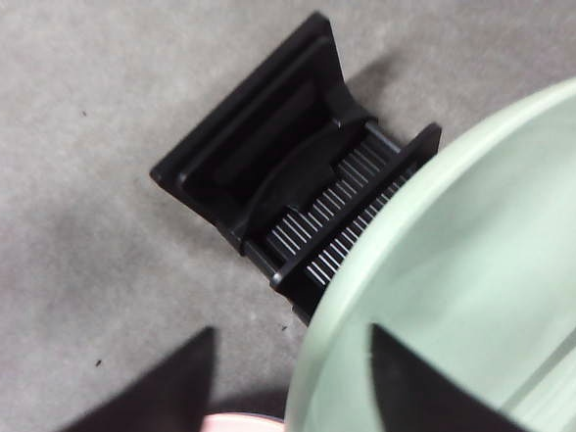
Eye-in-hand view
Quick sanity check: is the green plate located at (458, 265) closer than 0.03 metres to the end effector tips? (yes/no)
no
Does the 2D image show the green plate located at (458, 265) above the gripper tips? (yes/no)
Yes.
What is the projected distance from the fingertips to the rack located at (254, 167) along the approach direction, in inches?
Around 5.3 inches to go.
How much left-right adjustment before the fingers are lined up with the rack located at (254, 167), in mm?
I'd say 20 millimetres to the left.
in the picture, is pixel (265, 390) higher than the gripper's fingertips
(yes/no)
No.
